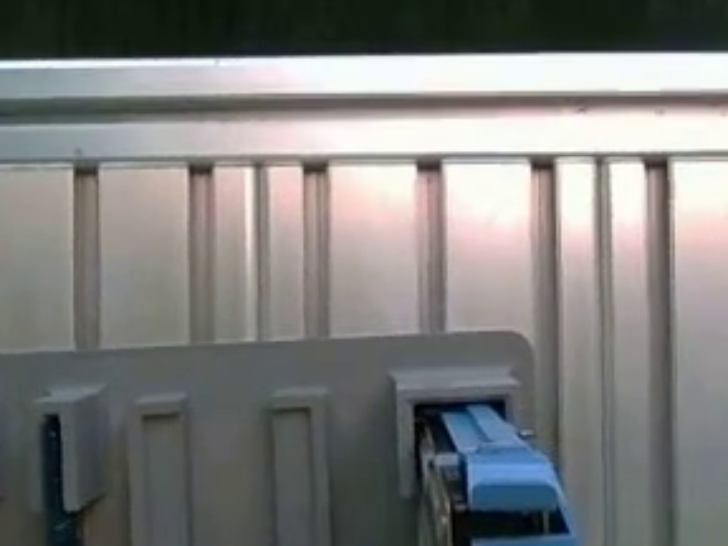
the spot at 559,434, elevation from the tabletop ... 0 centimeters
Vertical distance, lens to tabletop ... 35 centimeters
